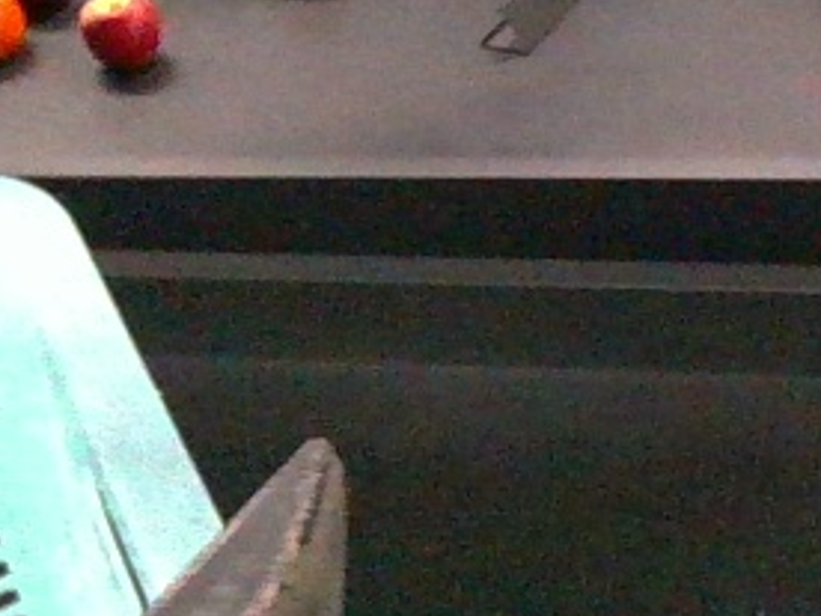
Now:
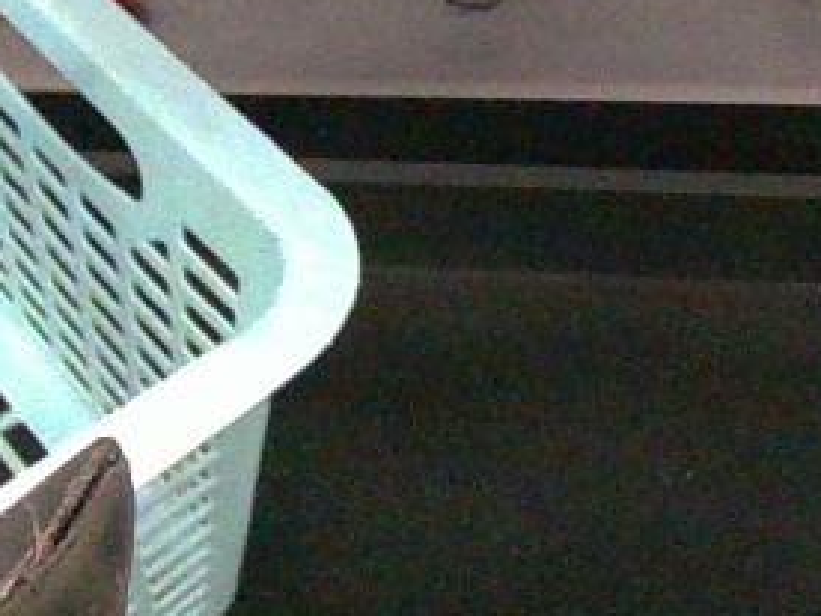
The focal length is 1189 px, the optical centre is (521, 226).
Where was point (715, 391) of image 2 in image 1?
[787, 510]
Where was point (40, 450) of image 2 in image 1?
out of view
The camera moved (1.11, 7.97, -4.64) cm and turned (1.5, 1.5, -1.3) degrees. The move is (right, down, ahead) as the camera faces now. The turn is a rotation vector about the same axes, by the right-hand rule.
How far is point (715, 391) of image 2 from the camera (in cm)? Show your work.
In image 1: (787, 510)
Lens distortion: small
Without the rotation = (787, 510) rotated by (-1.5, -1.5, 1.3) degrees = (749, 547)
Shift in y = 547 - 391 = 156 px
Pixels from centre = 547 - 226 = 321 px
Depth = (focal length * move down - pixels from centre * move ahead) / shift = (1189 * 7.97 - 321 * (-4.64)) / 156 = (9476.33 - (-1489.44)) / 156 = 10965.77 / 156 = 70.3 cm
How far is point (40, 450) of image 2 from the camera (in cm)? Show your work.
In image 1: out of view, so can't triangulate
Depth ≈ 47.4 cm
